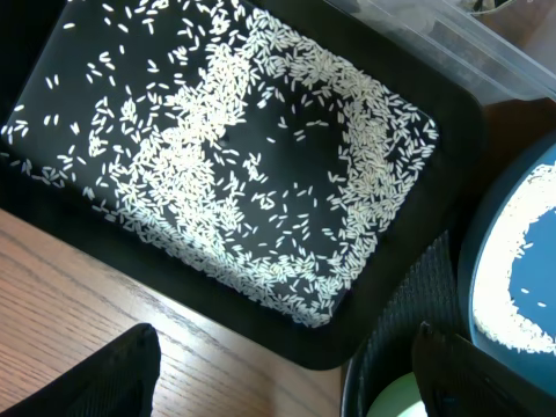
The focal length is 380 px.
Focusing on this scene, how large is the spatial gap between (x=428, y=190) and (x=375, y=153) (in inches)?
1.71

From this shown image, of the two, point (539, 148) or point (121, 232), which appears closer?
point (539, 148)

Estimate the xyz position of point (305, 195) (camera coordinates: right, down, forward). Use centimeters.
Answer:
(1.8, -0.9, 25.1)

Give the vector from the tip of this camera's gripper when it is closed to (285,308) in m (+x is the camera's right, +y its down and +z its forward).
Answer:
(0.004, 0.035, 0.165)

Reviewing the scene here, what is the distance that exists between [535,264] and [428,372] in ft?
0.71

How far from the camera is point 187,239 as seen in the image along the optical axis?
0.830 feet

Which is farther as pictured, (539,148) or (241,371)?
(241,371)

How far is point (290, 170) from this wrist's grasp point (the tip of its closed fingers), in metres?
0.17

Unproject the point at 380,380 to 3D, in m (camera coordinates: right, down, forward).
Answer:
(0.074, 0.125, 0.269)

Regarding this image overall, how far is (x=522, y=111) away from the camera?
9.89 inches

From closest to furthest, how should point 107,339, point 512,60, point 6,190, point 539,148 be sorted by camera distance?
point 512,60
point 539,148
point 6,190
point 107,339

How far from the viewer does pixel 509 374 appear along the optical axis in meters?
0.07

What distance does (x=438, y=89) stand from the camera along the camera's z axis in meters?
0.23

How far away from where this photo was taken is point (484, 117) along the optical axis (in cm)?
21.6

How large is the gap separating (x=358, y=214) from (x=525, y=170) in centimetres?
10.0

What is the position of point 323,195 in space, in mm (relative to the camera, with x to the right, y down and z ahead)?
(31, -9, 252)

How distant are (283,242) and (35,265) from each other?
0.549 feet

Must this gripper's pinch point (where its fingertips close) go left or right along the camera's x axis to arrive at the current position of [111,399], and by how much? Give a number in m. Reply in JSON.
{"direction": "left", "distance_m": 0.035}

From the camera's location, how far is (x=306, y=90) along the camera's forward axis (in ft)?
0.80

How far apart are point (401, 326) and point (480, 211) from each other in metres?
0.10

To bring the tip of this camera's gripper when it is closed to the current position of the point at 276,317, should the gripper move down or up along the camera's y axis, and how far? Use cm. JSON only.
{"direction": "down", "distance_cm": 4.1}

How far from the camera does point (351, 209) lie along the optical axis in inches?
9.96

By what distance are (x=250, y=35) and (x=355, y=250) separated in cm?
15.6

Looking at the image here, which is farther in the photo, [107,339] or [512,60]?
[107,339]

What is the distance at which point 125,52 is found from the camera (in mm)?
239

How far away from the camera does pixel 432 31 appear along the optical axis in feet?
0.56

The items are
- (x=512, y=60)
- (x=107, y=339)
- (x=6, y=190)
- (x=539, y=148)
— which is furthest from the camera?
(x=107, y=339)
